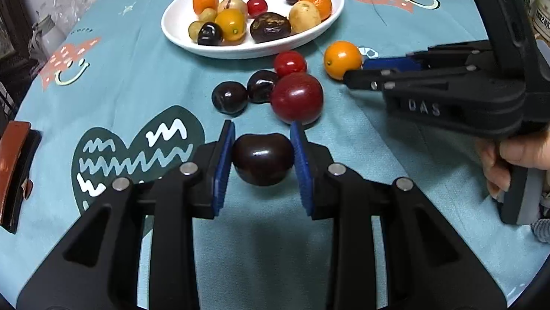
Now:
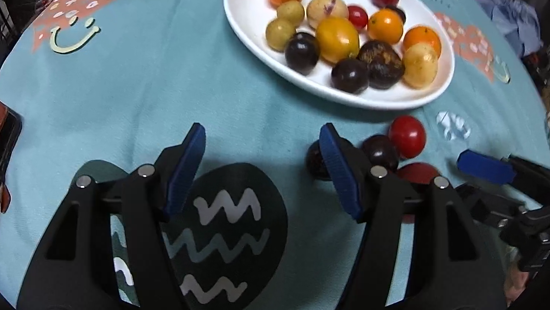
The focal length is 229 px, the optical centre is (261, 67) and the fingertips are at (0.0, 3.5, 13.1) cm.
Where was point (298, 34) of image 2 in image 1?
[208, 26]
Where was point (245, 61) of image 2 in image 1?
[179, 53]
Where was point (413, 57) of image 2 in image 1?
[293, 13]
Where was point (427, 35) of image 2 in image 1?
out of view
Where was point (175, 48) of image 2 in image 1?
[137, 59]
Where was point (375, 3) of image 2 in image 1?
out of view
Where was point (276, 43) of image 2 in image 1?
[193, 36]
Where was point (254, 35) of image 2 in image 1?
[184, 37]
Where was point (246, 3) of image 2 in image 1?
[179, 20]
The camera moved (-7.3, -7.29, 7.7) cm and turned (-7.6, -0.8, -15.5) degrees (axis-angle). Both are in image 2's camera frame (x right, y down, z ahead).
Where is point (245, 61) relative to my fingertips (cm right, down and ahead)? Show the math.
Match in image 1: (179, 53)
Lens distortion: small
Corrected for the turn = (179, 53) rotated by (7.6, 0.8, 15.5) degrees = (192, 1)
Shift in y = 1 - 61 = -60 px
Pixels from centre = 1 - 67 = -66 px
Depth = (focal length × move down - pixels from centre × move ahead) / shift = (229 × (-7.29) - (-66) × 7.7) / (-60) = (-1669.41 - (-508.2)) / (-60) = -1161.21 / (-60) = 19.4 cm
Right of the camera = (x - centre x) × depth / focal length = (245 - 261) × 19.4 / 229 = -1.4 cm
Down from the camera = (y - centre y) × depth / focal length = (61 - 67) × 19.4 / 229 = -0.5 cm
Offset = (right, down, depth) - fingertips = (-1.4, -0.5, 19.4) - (0.0, 3.5, 13.1) = (-1.4, -4.0, 6.3) cm
Would the fingertips close on that exact spot? no
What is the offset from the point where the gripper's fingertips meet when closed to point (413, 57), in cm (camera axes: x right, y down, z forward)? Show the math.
Match in image 1: (293, 13)
Lens distortion: too large to triangulate
Depth by eye ≈ 16.1 cm
Right of the camera ≈ 12.9 cm
Down from the camera ≈ -0.8 cm
Offset = (right, down, depth) - fingertips = (12.9, -0.8, 16.1) - (0.0, 3.5, 13.1) = (12.9, -4.3, 3.0) cm
Would the fingertips close on that exact spot? no
